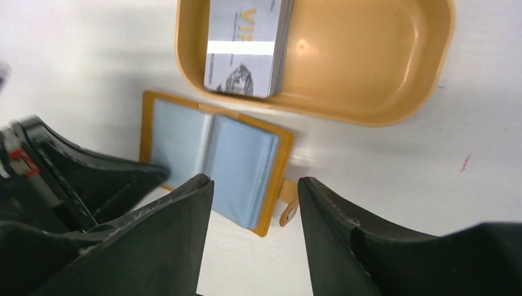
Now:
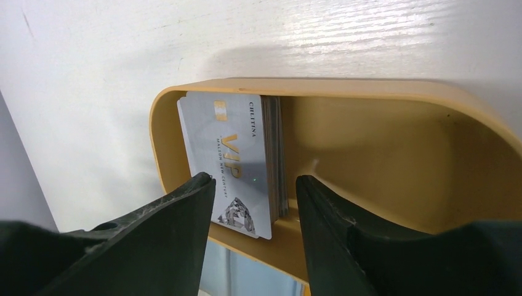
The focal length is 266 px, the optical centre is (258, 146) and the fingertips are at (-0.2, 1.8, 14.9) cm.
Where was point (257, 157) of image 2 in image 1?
[269, 30]
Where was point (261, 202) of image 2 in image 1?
[266, 64]
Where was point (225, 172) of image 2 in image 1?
[236, 42]
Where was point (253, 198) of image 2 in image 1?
[258, 61]
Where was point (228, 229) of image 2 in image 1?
[225, 94]
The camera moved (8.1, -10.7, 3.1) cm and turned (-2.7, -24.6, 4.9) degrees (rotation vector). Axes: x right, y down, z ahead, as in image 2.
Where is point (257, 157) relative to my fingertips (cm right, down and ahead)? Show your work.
Same point in image 1: (269, 30)
Lens distortion: small
Without the rotation = (269, 30) rotated by (2.7, 24.6, -4.9) degrees = (382, -6)
Parallax in y = -6 - 157 = -163 px
Pixels from centre = -6 - 146 = -152 px
Depth = (focal length × move down - pixels from centre × move ahead) / parallax = (266 × (-10.7) - (-152) × 3.1) / (-163) = (-2846.2 - (-471.2)) / (-163) = -2375 / (-163) = 14.6 cm
Right of the camera = (x - centre x) × depth / focal length = (257 - 258) × 14.6 / 266 = -0.1 cm
Down from the camera = (y - centre y) × depth / focal length = (157 - 146) × 14.6 / 266 = 0.6 cm
Offset = (right, down, depth) - fingertips = (-0.1, 0.6, 14.6) - (-0.2, 1.8, 14.9) = (0.1, -1.2, -0.3) cm
Is that point where the fingertips would close? maybe
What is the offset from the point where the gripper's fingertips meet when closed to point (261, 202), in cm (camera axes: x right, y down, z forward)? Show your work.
Same point in image 1: (266, 64)
Lens distortion: small
Without the rotation = (266, 64) rotated by (2.7, 24.6, -4.9) degrees = (382, 34)
Parallax in y = 34 - 202 = -168 px
Pixels from centre = 34 - 146 = -112 px
Depth = (focal length × move down - pixels from centre × move ahead) / parallax = (266 × (-10.7) - (-112) × 3.1) / (-168) = (-2846.2 - (-347.2)) / (-168) = -2499 / (-168) = 14.9 cm
Right of the camera = (x - centre x) × depth / focal length = (261 - 258) × 14.9 / 266 = 0.2 cm
Down from the camera = (y - centre y) × depth / focal length = (202 - 146) × 14.9 / 266 = 3.1 cm
Offset = (right, down, depth) - fingertips = (0.2, 3.1, 14.9) - (-0.2, 1.8, 14.9) = (0.4, 1.3, 0.0) cm
Is that point where the fingertips would close? yes
